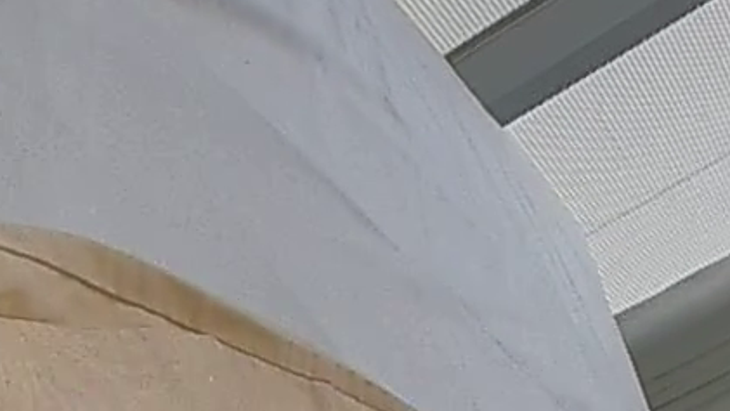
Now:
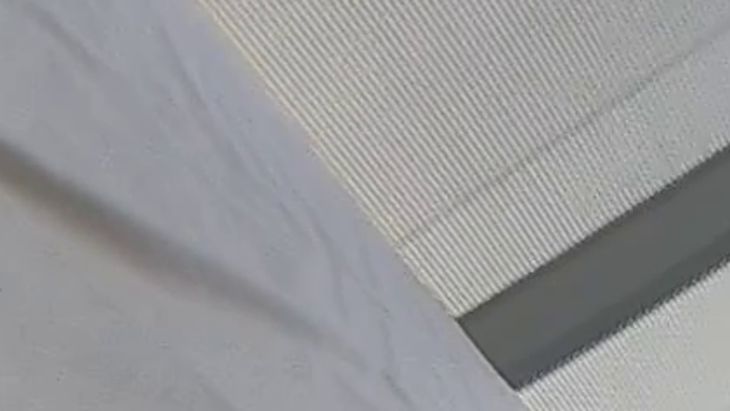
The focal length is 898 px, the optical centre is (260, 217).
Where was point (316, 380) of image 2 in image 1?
[323, 95]
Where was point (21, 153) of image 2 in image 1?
out of view
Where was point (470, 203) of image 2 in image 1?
out of view
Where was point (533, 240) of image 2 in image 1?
out of view
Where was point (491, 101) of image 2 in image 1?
out of view
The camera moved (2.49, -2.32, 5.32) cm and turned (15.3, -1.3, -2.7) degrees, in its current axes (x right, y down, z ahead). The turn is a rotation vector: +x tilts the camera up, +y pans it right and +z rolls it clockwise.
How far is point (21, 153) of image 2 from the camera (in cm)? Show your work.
Same point in image 1: out of view, so can't triangulate
Depth ≈ 46.2 cm
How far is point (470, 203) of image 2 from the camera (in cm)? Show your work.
Same point in image 1: out of view, so can't triangulate
Depth ≈ 144.5 cm
